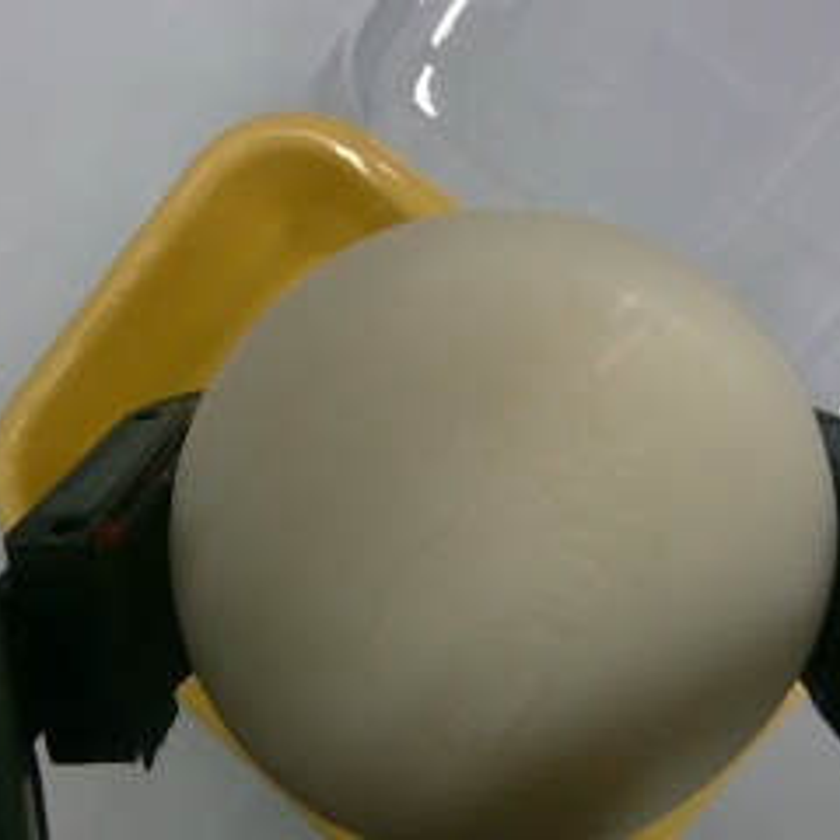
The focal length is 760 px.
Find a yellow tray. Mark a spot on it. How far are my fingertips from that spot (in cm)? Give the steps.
Where the fingertips would meet: at (471, 470), depth ~ 11.4 cm
Yellow tray: at (295, 183), depth ~ 13.5 cm
Ahead = object depth - fingertip depth = 13.5 - 11.4 = 2.1 cm
Right of the fingertips ~ -2.9 cm
Down from the fingertips ~ -4.9 cm
Distance = sqrt(ahead**2 + right**2 + down**2) = sqrt(2.1**2 + (-2.9)**2 + (-4.9)**2) = 6.1 cm
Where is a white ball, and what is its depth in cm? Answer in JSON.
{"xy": [502, 533], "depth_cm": 6.6}
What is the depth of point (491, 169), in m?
0.16
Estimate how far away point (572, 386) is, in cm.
6.6
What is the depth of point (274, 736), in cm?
7.2
